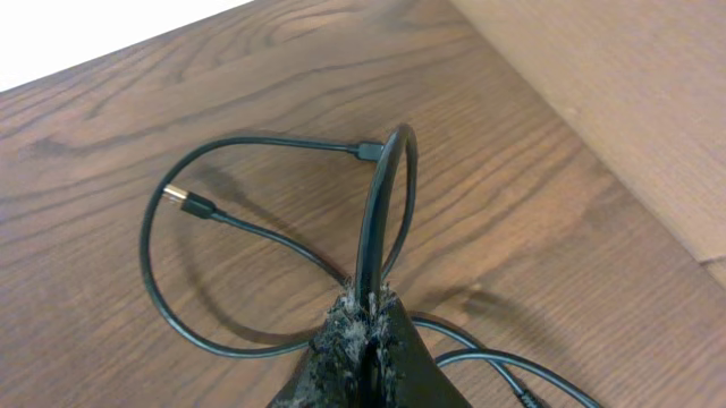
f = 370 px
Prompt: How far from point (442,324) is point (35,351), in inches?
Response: around 10.6 in

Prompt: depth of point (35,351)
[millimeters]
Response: around 237 mm

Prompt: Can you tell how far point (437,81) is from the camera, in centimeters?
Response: around 34.4 cm

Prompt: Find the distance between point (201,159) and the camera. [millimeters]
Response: around 299 mm

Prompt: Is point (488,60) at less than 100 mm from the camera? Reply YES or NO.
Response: NO

